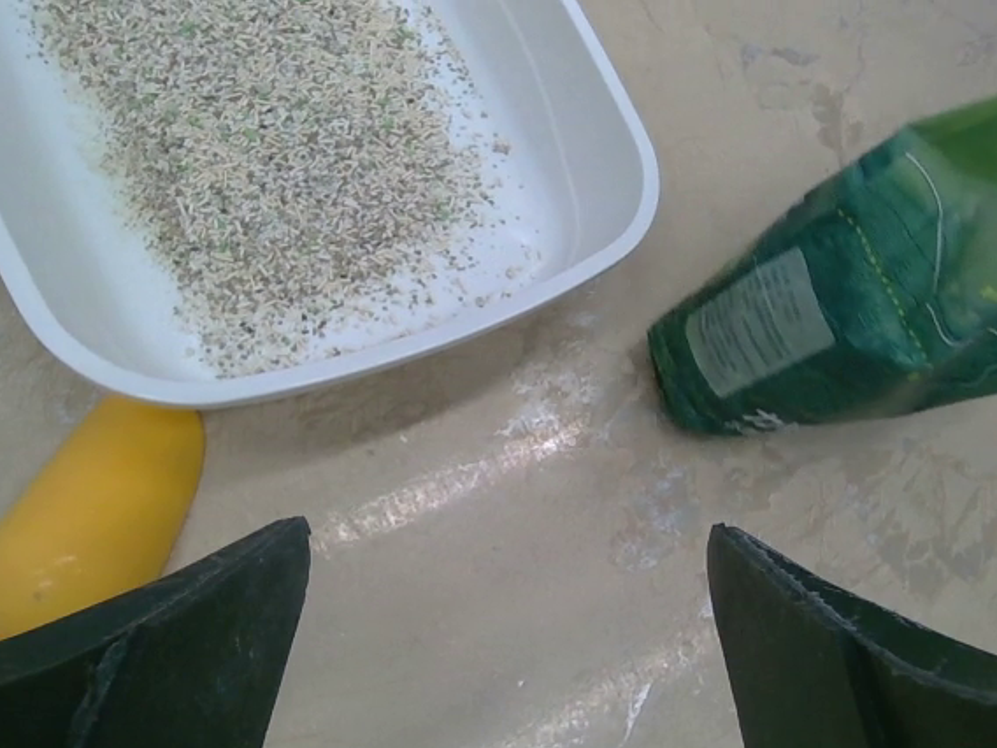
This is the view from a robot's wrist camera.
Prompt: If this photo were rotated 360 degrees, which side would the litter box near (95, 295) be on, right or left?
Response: Left.

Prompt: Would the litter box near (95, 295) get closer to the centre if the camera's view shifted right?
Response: No.

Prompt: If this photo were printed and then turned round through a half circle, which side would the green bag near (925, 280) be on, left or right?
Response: Left.

